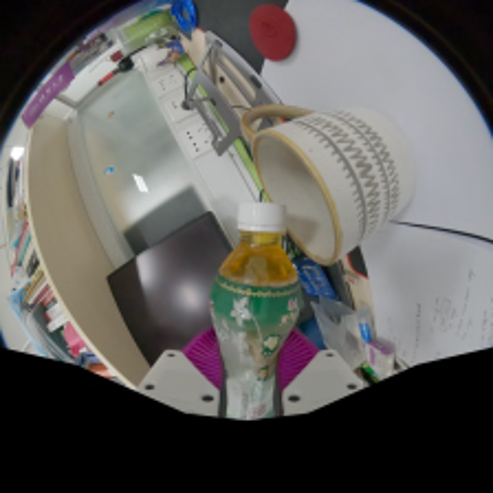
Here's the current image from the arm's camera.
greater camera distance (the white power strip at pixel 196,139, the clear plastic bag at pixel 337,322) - The white power strip.
